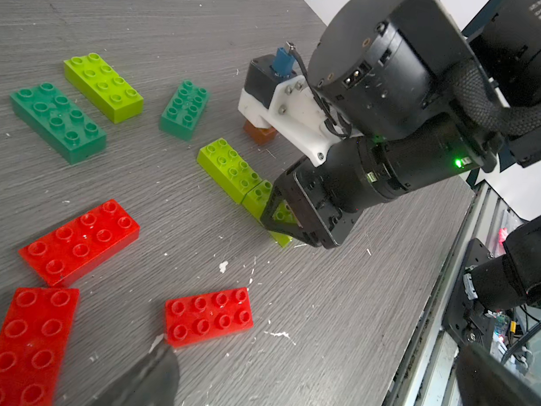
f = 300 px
Q: Mirror the photo across its vertical centre line. From the dark green oblong plastic brick at (185,108), which way is the lime brick at (89,73) now, left or right?
A: right
Q: To push the dark green oblong plastic brick at (185,108) off the farther of the photo's left and right edges, which side of it do I poke, left or right?
A: left
Q: In the camera image, with column numbers increasing leftward, does the lime brick at (89,73) have a larger or smaller column number than the gripper?
A: larger
